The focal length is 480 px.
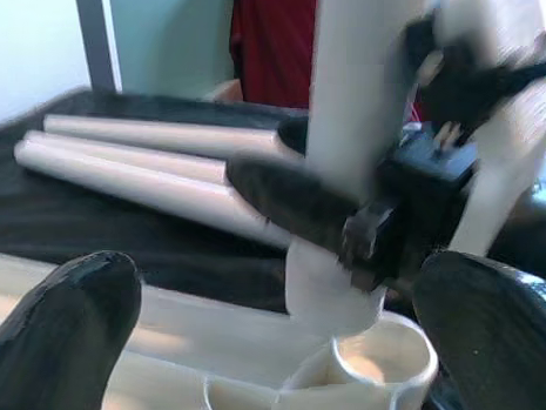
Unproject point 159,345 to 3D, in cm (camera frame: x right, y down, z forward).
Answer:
(-6.4, 7.9, 26.3)

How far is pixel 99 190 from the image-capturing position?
1.380 feet

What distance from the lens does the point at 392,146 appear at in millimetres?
182

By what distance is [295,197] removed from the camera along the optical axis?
0.607 feet

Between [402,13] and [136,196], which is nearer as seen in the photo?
[402,13]

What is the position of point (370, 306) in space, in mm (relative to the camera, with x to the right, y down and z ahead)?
(44, 46, 220)

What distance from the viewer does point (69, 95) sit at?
736 millimetres

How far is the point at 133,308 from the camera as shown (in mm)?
91

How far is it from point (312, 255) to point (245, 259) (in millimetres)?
145

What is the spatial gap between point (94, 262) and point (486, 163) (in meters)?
0.132

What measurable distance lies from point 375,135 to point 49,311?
0.136m

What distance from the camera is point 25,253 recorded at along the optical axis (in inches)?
13.50

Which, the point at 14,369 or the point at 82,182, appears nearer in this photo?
the point at 14,369

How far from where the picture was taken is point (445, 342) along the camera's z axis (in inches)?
3.50

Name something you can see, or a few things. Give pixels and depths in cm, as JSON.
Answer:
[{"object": "corner socket", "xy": [381, 364], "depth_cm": 24.5}]

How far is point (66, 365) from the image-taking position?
0.066 meters

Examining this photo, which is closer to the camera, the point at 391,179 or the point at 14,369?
the point at 14,369

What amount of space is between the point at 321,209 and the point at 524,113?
0.071m
